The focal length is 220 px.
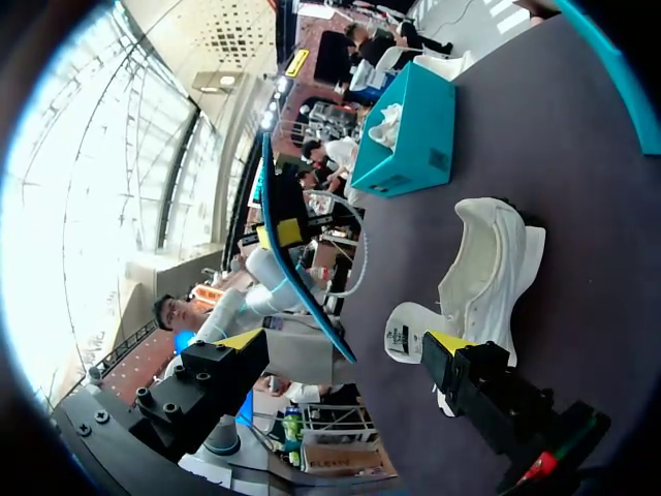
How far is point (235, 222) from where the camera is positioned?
270.41 inches

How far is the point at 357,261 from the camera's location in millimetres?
929

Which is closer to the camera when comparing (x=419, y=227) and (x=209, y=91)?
(x=419, y=227)

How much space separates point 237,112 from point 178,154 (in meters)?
2.236

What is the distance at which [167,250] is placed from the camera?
16.103 ft

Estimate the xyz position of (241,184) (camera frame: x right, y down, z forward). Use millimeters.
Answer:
(-3660, -2447, 6720)

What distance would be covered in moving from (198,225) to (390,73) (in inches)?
264.29

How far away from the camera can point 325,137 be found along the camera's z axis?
15.566ft

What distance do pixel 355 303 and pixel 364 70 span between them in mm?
2970

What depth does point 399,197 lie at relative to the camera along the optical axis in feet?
2.137

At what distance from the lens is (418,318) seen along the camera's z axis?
0.736ft

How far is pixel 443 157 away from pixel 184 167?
703.6 cm

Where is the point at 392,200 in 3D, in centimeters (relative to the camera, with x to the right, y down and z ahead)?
(15.8, -17.8, 69.9)

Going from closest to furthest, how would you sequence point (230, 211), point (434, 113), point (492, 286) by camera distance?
1. point (492, 286)
2. point (434, 113)
3. point (230, 211)

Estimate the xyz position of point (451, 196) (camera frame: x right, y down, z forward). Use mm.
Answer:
(219, -118, 400)

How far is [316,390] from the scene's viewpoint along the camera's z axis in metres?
1.586

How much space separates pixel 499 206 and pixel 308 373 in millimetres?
1035

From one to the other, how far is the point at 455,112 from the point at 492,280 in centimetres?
44.5

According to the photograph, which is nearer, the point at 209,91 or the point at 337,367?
the point at 337,367

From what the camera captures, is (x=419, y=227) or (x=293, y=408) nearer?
(x=419, y=227)

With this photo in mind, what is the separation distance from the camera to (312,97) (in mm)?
5418

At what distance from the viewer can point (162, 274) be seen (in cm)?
407.0

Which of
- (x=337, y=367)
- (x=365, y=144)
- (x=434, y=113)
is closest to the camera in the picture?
(x=434, y=113)
